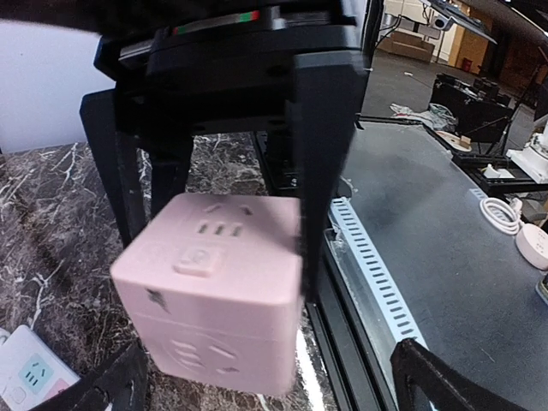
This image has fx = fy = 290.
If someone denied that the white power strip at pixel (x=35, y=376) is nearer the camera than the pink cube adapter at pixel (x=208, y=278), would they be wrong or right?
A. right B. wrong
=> A.
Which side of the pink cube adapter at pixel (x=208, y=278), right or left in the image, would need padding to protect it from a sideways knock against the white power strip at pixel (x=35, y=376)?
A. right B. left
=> B.
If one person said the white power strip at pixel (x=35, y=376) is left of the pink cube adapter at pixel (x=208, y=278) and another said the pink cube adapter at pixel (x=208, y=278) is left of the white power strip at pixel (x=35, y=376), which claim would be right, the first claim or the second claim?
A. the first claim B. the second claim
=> A.
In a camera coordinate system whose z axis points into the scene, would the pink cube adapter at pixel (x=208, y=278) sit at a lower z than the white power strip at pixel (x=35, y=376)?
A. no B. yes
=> B.
